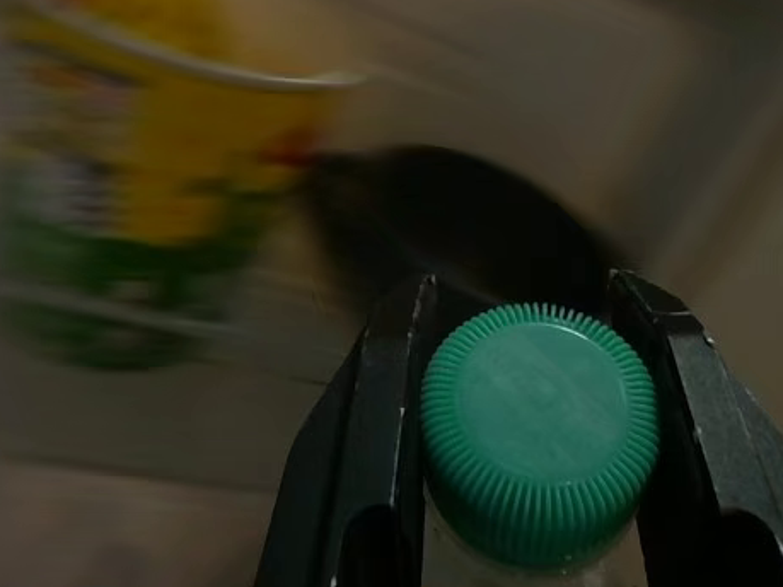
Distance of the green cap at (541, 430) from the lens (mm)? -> 75 mm.
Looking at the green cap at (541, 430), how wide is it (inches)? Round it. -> 1 in.
